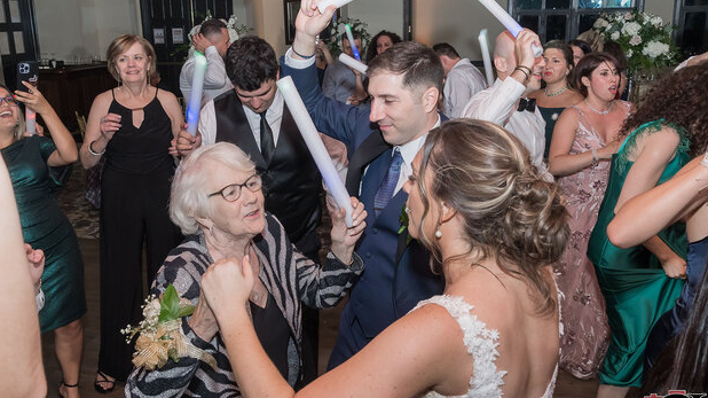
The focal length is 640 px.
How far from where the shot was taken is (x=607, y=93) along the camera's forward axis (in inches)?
142

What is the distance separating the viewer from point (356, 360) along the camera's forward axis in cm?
118

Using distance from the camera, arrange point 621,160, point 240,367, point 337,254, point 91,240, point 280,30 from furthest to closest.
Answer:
point 280,30
point 91,240
point 621,160
point 337,254
point 240,367

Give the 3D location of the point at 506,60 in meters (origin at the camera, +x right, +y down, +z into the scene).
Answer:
(0.71, -0.64, 2.99)

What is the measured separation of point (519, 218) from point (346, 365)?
0.48m

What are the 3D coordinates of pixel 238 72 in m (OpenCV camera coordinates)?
(-0.50, -0.55, 2.78)

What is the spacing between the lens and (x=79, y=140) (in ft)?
38.1

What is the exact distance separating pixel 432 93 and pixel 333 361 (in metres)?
1.02

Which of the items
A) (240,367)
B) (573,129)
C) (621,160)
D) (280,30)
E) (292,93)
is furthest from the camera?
(280,30)

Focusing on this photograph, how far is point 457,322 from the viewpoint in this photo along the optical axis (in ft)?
4.03

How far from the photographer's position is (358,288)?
86.8 inches

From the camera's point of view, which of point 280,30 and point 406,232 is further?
point 280,30

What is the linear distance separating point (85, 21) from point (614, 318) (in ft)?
41.4

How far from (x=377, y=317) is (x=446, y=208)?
2.84ft

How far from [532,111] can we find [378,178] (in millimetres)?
1614

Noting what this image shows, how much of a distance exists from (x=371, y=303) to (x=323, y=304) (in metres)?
0.19

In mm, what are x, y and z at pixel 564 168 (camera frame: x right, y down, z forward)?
(1120, -164, 3442)

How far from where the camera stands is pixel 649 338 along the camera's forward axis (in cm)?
247

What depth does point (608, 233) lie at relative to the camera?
1.95 meters

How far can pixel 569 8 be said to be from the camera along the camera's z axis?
11444mm

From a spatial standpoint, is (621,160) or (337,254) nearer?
(337,254)

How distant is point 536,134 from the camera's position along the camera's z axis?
332 centimetres
